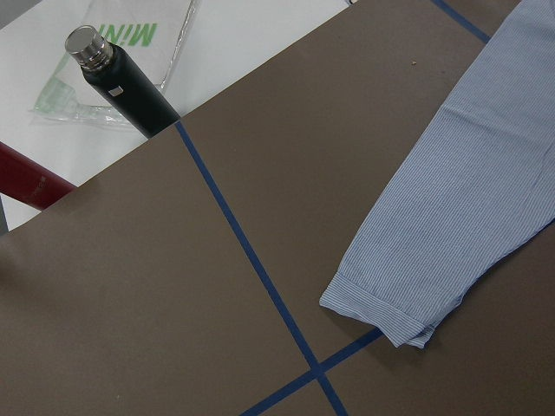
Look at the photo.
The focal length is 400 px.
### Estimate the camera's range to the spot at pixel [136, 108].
62.8cm

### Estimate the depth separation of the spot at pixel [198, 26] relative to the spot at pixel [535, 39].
32.3cm

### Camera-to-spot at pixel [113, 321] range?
50.3cm

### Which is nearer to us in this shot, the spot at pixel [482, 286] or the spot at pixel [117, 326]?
the spot at pixel [482, 286]

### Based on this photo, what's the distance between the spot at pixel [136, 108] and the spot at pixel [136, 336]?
34.5cm

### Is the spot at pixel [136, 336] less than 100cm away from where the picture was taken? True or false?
true

